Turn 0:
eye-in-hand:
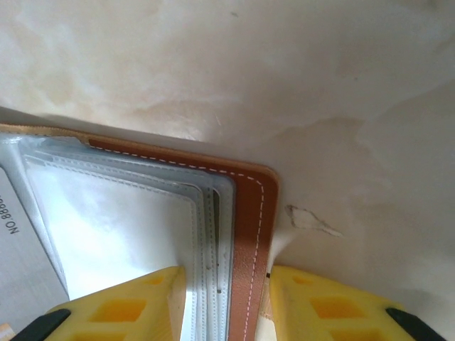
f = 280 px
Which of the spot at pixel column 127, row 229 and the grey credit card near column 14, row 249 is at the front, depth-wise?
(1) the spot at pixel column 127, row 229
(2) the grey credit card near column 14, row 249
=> (1)
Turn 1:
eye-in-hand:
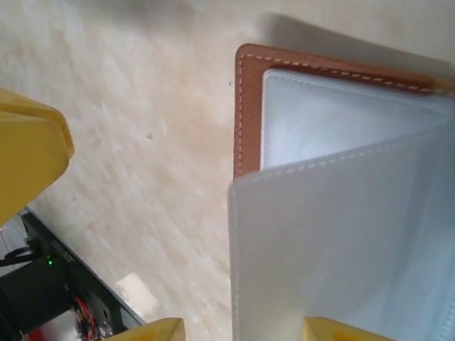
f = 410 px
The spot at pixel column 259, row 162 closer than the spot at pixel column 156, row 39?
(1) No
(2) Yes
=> (2)
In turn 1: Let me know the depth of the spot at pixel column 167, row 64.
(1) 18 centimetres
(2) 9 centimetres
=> (1)
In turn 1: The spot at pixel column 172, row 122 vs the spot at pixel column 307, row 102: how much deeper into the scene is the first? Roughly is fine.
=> 7 centimetres
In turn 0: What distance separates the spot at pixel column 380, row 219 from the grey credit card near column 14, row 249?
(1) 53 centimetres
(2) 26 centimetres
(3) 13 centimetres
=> (3)
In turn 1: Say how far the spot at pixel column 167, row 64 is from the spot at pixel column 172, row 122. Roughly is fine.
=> 3 centimetres
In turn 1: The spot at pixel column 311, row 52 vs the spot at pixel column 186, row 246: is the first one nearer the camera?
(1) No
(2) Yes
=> (2)
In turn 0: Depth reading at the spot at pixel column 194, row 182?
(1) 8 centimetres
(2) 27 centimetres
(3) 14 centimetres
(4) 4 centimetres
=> (1)
